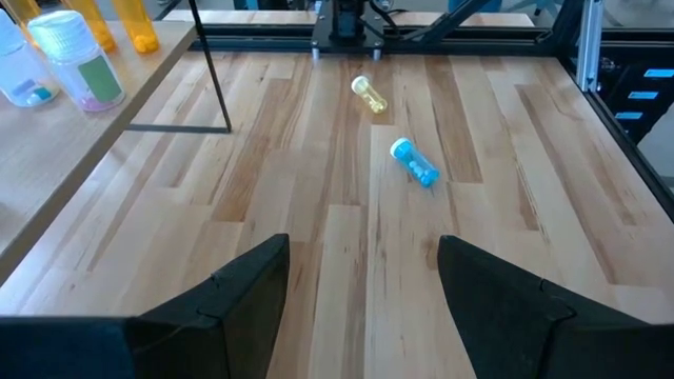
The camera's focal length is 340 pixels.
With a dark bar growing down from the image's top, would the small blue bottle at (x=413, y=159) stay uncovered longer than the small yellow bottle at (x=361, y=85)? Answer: yes
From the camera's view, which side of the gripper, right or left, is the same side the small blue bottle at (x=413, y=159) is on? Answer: right
